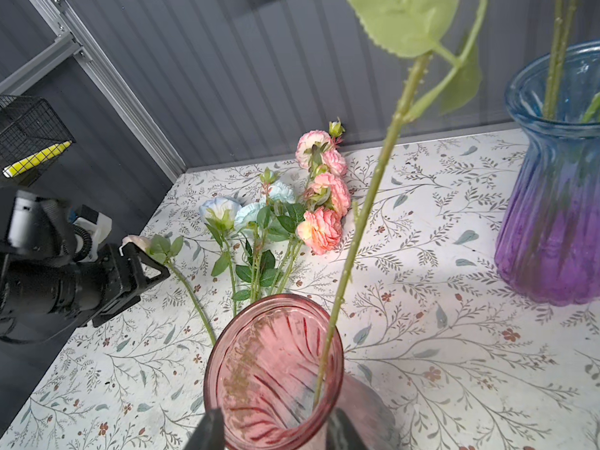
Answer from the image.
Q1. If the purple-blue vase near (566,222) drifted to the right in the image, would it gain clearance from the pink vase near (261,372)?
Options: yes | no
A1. yes

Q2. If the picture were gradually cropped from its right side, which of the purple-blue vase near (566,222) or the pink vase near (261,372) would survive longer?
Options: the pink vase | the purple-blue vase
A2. the pink vase

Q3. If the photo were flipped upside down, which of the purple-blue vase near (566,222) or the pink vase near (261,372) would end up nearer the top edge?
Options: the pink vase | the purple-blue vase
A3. the pink vase

